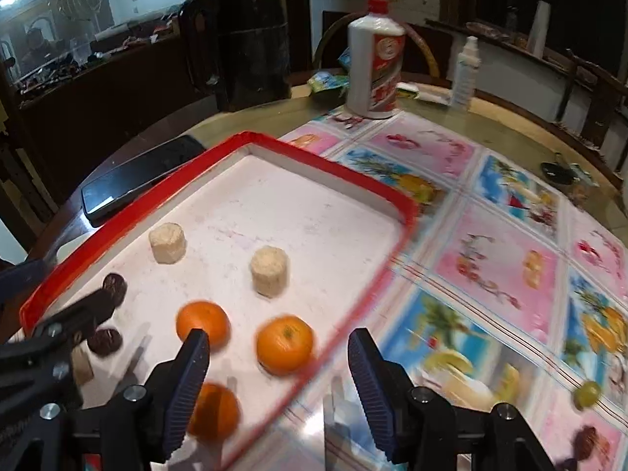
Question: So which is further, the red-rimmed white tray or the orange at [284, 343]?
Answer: the red-rimmed white tray

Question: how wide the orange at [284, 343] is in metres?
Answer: 0.035 m

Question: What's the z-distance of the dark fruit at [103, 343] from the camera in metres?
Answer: 0.182 m

